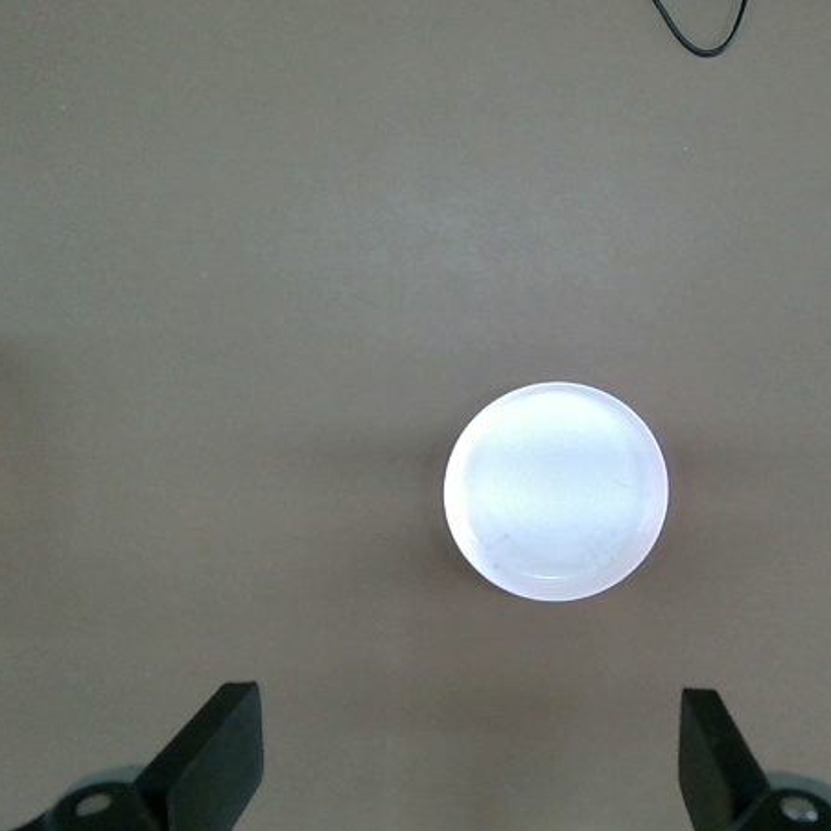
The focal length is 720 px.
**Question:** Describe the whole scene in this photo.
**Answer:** A round white dish, like a plate or shallow bowl, sits on a plain grey-brown surface. Two dark gripper fingers reach in from the bottom corners, and a thin dark cable loops in at the top right.

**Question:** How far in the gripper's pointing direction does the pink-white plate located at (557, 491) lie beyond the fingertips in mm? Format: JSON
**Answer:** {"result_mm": 437}

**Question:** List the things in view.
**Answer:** A round dish, a thin cable, two gripper fingers and a plain flat surface are in view.

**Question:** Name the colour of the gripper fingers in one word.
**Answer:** Black

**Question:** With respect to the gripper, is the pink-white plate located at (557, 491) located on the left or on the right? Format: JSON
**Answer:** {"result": "right"}

